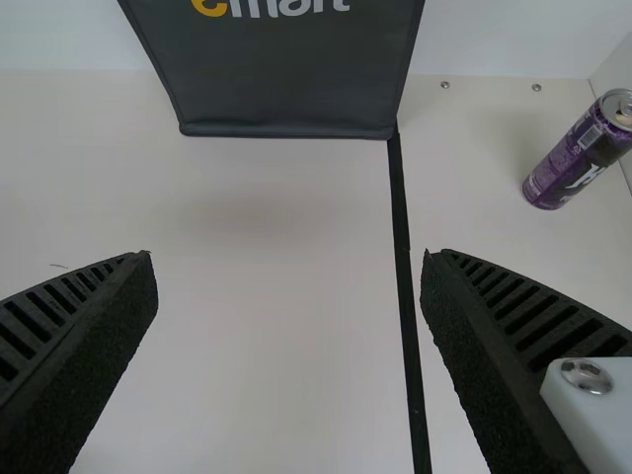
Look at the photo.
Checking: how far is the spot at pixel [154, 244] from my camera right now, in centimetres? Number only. 47
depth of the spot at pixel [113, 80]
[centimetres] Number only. 58
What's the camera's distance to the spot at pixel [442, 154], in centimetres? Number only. 53
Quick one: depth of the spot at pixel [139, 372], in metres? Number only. 0.41
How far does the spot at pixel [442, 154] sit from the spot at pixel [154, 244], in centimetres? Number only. 39
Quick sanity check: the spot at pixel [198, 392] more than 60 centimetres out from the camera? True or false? False
